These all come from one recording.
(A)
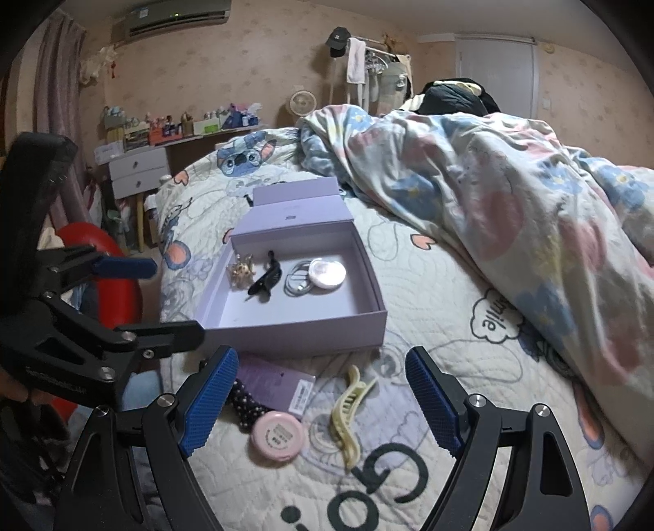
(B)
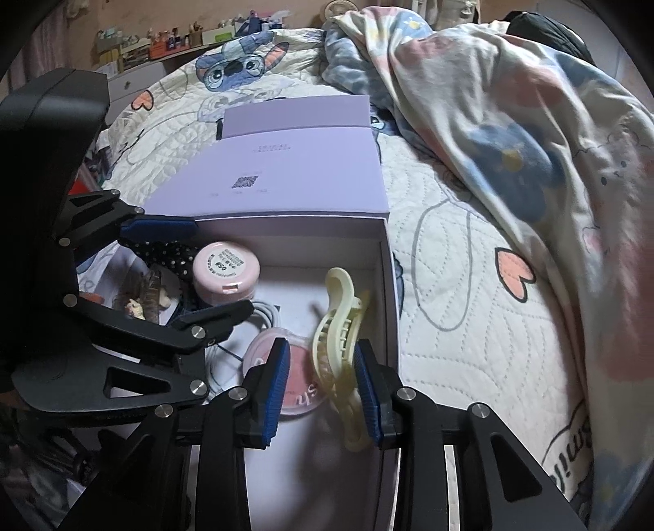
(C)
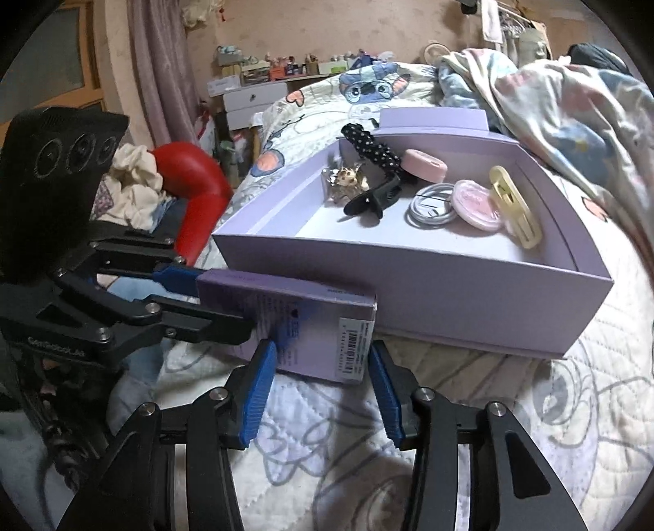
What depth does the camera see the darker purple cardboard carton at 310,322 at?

111 mm

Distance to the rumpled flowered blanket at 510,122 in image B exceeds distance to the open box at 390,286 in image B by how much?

61 mm

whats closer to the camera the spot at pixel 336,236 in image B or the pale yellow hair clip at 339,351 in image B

The pale yellow hair clip at 339,351 in image B

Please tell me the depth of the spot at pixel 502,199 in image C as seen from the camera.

166 mm

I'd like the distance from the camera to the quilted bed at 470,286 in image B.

184 mm

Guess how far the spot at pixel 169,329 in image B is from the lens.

93 mm

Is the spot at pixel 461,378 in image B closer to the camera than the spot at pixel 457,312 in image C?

No

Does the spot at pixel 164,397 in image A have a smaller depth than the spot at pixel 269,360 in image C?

Yes

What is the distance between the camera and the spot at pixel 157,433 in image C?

54 mm

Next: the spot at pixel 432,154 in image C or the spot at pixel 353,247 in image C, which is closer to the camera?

The spot at pixel 353,247 in image C

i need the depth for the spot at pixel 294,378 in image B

140 mm

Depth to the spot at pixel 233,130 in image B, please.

316 mm

